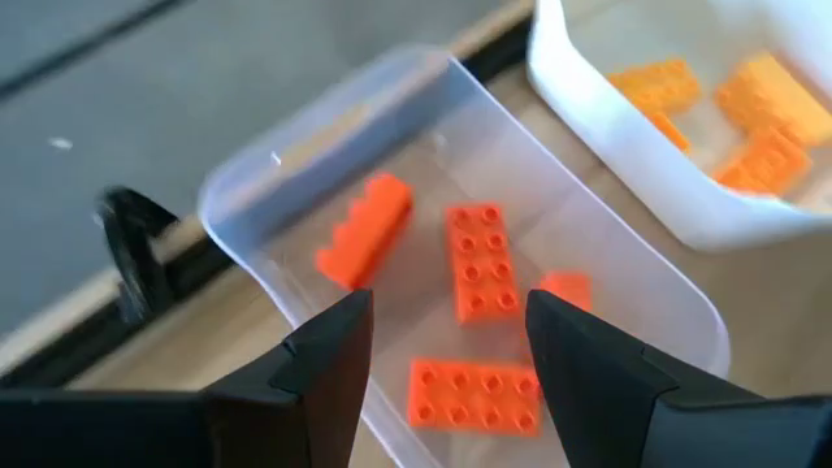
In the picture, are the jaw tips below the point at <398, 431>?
No.

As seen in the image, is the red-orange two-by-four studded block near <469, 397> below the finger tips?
Yes.

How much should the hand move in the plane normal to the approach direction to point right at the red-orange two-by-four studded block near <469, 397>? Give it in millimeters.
Right 14 millimeters / down 85 millimeters.

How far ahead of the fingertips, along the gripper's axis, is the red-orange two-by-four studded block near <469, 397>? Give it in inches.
2.6 inches.

